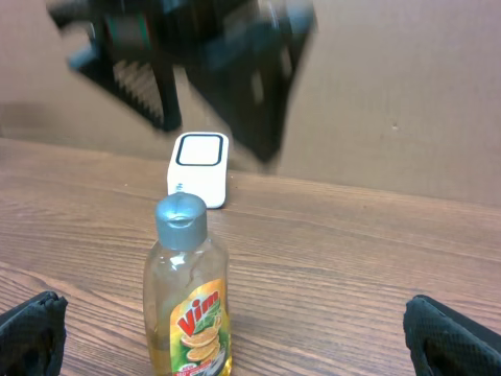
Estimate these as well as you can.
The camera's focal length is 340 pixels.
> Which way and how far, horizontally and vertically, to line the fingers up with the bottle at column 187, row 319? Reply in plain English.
Move 37 mm to the left and 99 mm down.
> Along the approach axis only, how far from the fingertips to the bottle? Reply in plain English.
Around 93 mm to go.
